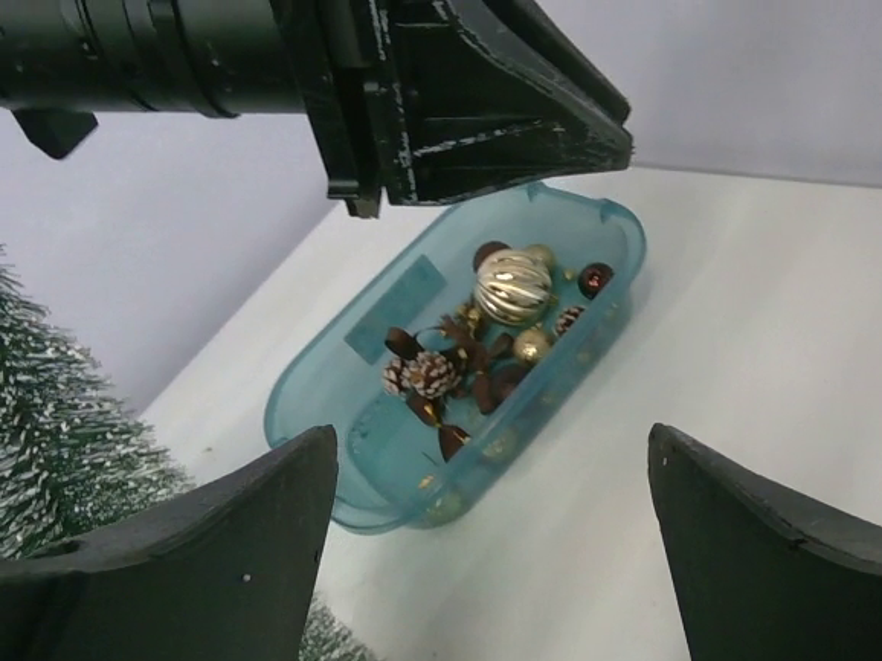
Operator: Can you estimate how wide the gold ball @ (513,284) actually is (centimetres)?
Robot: That'd be about 7.3 centimetres.
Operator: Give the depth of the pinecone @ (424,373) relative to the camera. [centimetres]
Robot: Its depth is about 56.9 centimetres.
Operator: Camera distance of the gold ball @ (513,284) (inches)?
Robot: I'd say 22.1 inches.
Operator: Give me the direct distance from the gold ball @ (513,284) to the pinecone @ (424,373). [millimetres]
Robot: roughly 118 millimetres
